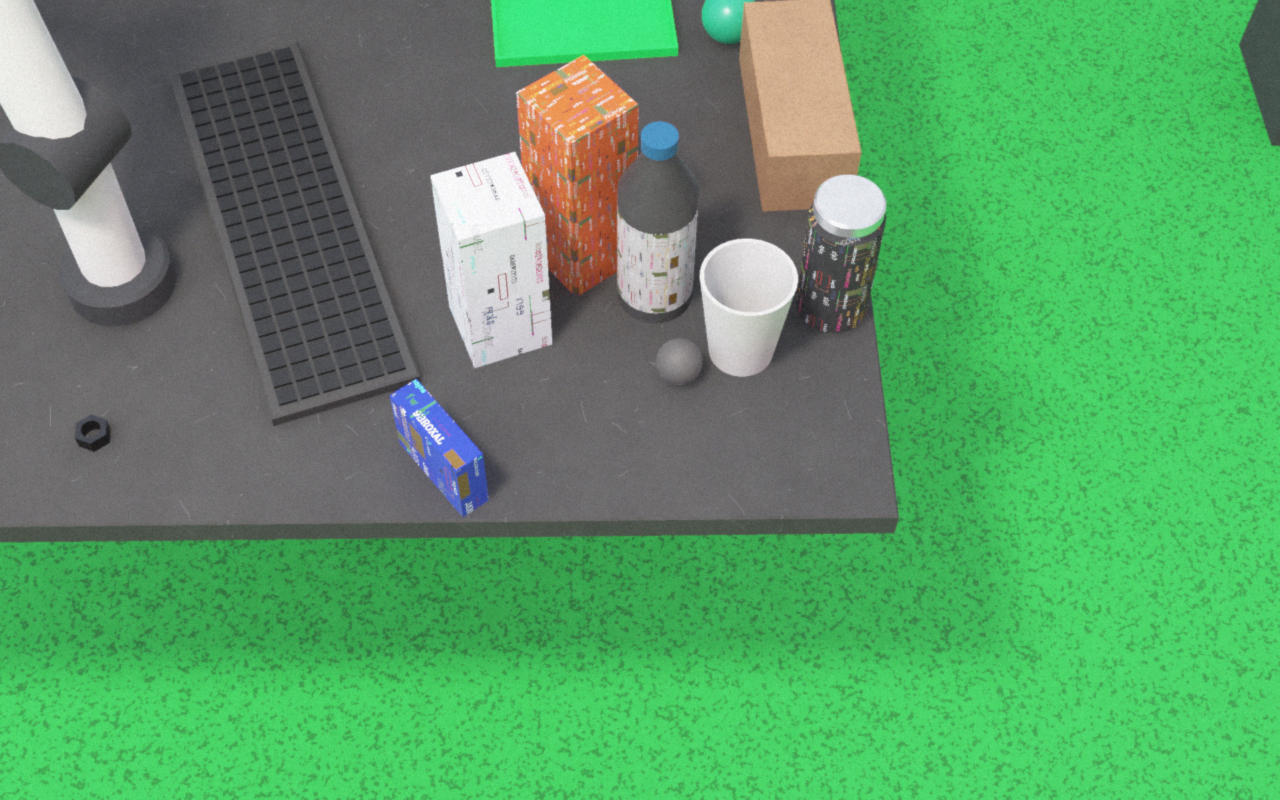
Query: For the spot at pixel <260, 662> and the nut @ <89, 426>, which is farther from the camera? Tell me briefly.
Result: The spot at pixel <260, 662>, I'd say.
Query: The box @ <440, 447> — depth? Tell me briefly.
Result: Approximately 4.2 feet.
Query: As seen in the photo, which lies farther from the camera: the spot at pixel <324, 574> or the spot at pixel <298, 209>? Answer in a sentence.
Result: The spot at pixel <324, 574> is the more distant one.
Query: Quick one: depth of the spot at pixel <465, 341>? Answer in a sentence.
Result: The spot at pixel <465, 341> sits about 4.6 feet away.
